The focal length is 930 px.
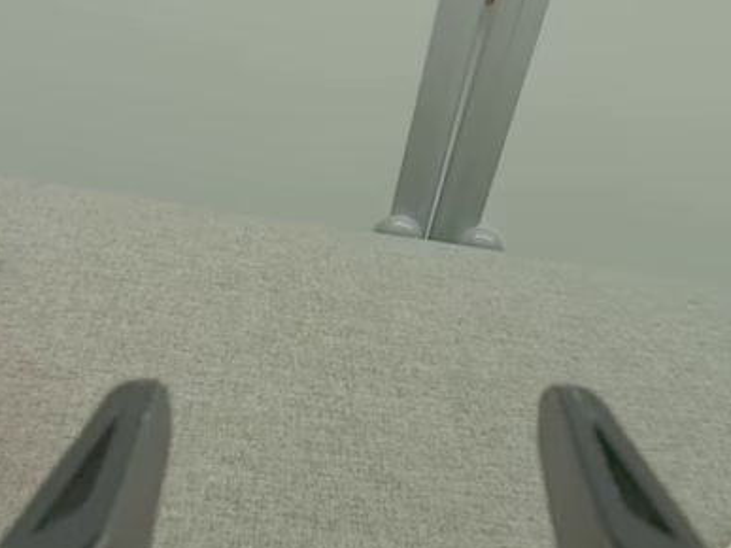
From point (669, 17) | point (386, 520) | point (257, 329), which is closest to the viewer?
point (386, 520)

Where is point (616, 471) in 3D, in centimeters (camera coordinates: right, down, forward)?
(2.5, 2.0, 9.1)

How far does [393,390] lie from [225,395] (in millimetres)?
55

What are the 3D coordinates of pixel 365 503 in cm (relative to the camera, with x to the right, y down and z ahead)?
(0.0, 6.3, 24.8)

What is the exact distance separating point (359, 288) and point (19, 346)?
0.132 m

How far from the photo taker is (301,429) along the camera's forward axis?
27.0 cm

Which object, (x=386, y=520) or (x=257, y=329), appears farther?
(x=257, y=329)

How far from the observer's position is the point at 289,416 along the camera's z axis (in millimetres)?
274

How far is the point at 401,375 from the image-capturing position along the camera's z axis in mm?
307

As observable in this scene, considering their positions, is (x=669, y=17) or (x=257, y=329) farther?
(x=669, y=17)

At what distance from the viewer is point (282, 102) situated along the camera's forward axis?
68.9cm

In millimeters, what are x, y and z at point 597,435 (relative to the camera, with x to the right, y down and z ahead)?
(24, 17, 95)

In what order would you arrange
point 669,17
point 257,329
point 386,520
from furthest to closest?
point 669,17 > point 257,329 > point 386,520

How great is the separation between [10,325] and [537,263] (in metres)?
0.229

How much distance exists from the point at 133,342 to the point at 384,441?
0.087 meters

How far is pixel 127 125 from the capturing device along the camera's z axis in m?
0.686

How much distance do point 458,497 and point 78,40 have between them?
0.511 meters

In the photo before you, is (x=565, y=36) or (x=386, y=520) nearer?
(x=386, y=520)

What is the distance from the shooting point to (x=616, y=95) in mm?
700

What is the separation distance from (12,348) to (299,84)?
43.9cm

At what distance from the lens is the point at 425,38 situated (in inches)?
26.54

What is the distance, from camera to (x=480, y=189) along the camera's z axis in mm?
734

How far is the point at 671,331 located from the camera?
38.1cm
